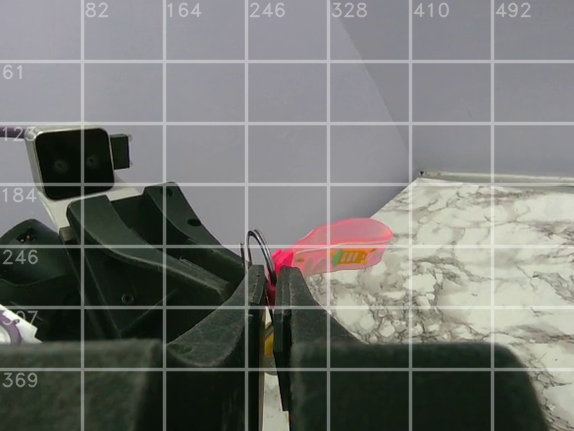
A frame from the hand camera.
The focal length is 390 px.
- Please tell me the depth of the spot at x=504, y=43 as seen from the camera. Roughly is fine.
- approx. 562 millimetres
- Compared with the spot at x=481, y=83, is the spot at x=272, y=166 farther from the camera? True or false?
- true
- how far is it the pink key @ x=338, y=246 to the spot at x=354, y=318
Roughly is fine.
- approx. 472 millimetres
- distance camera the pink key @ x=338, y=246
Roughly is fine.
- approx. 175 millimetres
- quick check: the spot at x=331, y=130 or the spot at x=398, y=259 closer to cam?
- the spot at x=398, y=259
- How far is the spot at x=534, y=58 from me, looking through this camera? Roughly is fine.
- approx. 540 millimetres
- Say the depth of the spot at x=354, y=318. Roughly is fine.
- approx. 613 millimetres
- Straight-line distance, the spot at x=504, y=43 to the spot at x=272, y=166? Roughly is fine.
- approx. 452 millimetres
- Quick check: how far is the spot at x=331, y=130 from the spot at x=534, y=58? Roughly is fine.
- approx. 397 millimetres
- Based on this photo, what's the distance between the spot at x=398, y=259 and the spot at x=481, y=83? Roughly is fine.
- approx. 326 millimetres
